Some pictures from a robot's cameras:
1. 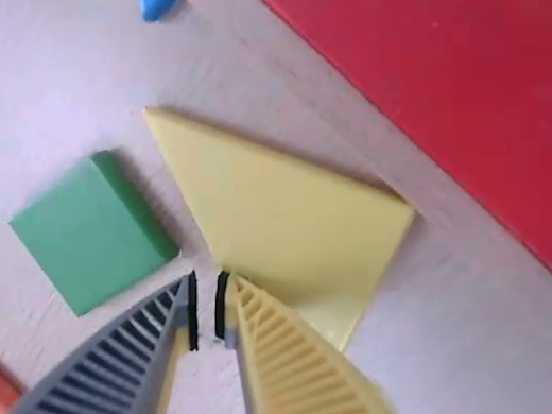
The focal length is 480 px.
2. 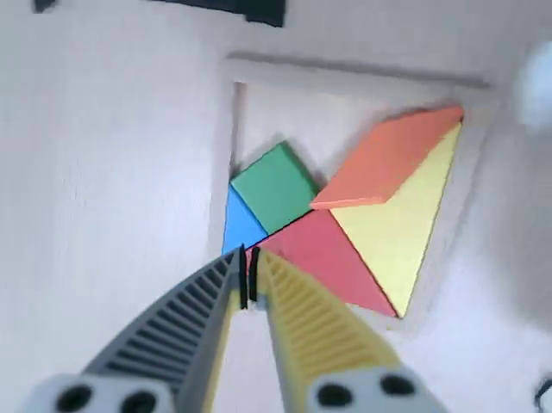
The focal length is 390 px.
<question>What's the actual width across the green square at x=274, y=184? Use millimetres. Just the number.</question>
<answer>37</answer>
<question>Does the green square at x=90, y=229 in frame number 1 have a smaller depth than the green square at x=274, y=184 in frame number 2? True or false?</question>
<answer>True</answer>
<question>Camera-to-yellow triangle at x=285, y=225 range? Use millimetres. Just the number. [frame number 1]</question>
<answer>122</answer>
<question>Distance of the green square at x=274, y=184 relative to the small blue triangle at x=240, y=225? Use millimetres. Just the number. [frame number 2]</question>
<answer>32</answer>
